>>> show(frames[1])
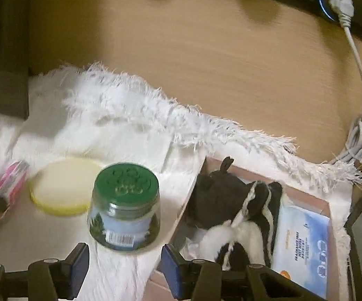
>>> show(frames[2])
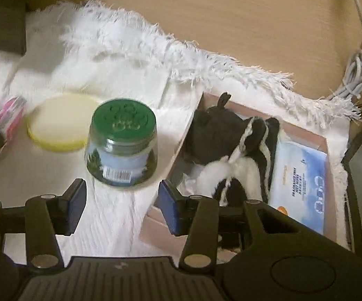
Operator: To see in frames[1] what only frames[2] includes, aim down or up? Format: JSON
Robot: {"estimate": "down"}
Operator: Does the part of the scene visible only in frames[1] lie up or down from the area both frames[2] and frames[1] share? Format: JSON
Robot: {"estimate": "up"}
